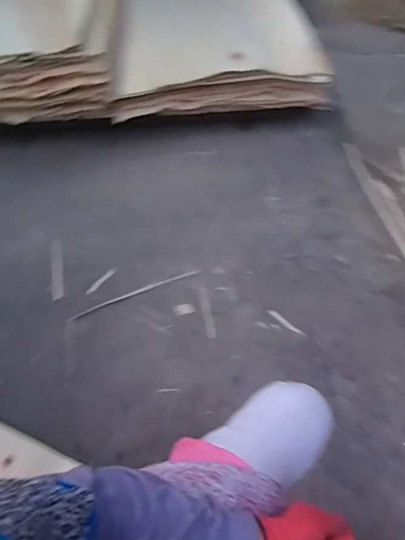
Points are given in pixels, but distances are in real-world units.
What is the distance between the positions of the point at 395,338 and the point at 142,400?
0.75m

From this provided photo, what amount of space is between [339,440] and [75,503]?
865mm

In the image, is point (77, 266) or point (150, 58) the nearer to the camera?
point (77, 266)

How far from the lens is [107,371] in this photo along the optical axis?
3.715ft

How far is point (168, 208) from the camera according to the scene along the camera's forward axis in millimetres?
1550

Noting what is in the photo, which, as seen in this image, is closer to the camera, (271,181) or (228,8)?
(271,181)

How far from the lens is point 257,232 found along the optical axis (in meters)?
1.48

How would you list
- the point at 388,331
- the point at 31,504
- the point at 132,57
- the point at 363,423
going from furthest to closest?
1. the point at 132,57
2. the point at 388,331
3. the point at 363,423
4. the point at 31,504

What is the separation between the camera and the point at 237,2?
1.98 metres

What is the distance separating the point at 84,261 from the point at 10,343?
13.82 inches

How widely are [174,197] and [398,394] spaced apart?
39.87 inches

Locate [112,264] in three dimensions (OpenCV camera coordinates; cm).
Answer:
(-30.9, -1.8, 138.1)

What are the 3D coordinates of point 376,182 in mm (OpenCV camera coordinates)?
(685, -343, 1584)

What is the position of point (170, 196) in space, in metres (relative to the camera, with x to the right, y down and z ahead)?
(-0.125, -0.286, 1.572)

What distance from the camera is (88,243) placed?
1446mm

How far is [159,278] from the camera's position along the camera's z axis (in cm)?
134.9

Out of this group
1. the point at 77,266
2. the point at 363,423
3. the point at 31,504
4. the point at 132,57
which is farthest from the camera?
the point at 132,57

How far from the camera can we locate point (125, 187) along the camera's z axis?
1640 mm

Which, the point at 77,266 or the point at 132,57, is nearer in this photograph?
the point at 77,266

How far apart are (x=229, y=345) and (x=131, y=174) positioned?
2.849 feet

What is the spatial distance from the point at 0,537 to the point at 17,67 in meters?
1.69

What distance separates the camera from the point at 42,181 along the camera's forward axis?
168.0cm

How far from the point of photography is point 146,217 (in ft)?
4.99
